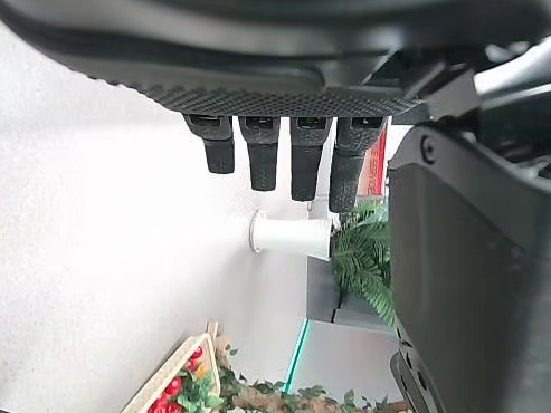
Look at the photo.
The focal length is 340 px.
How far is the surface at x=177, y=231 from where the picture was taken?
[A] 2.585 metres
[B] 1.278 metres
B
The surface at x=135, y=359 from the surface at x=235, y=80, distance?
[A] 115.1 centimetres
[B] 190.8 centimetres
A
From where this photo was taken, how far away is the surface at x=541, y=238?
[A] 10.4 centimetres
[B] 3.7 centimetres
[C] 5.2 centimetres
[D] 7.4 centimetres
C
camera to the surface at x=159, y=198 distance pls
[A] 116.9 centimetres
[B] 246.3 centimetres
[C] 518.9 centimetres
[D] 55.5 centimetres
A
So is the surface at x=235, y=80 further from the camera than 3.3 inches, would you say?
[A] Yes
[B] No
B
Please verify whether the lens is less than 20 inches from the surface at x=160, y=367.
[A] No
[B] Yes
A
